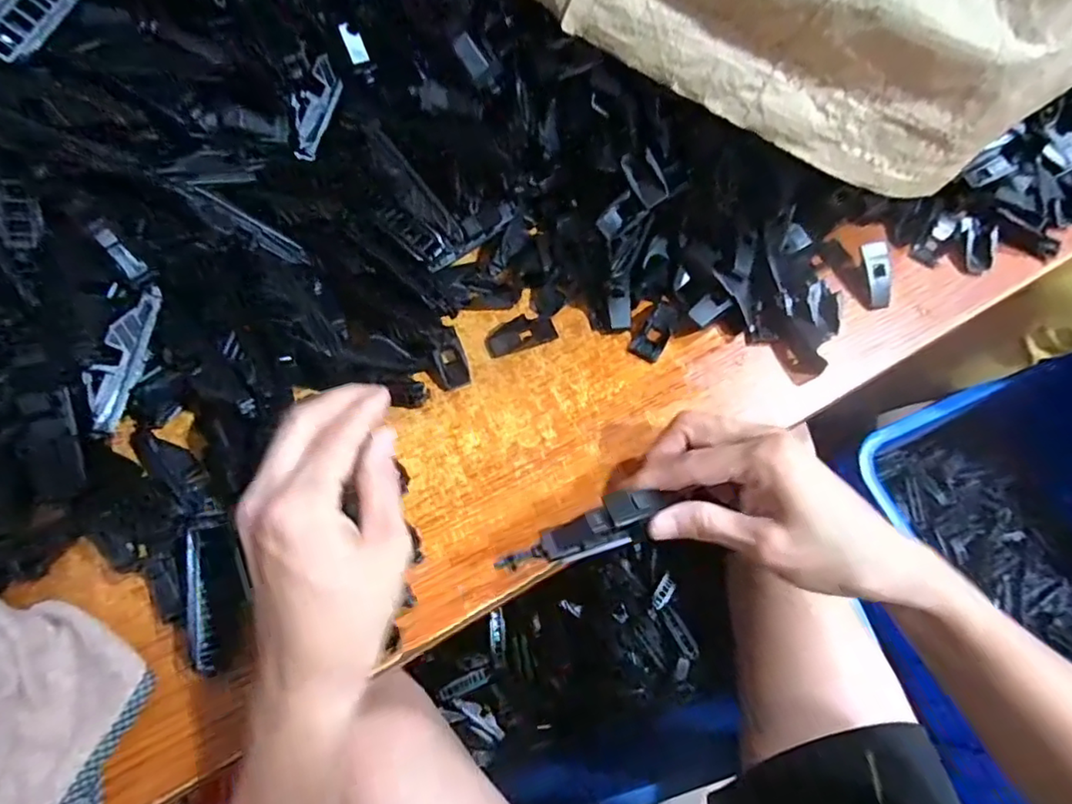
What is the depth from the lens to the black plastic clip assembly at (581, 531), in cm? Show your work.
Edges: (508, 555), (683, 500)
Real span parallel to the image plane ≈ 9.0 cm
Span in the image = √((683 - 508)² + (555 - 500)²) = 183 px
Focal length ≈ 590 px
Depth = focal length × real span / span in the image = 590 × 9.0 / 183 = 29.0 cm
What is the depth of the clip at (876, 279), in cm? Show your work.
Edges: (873, 242), (884, 308)
Real span parallel to the image plane ≈ 4.3 cm
Span in the image = √((884 - 873)² + (308 - 242)²) = 67 px
Depth = focal length × real span / span in the image = 590 × 4.3 / 67 = 37.9 cm
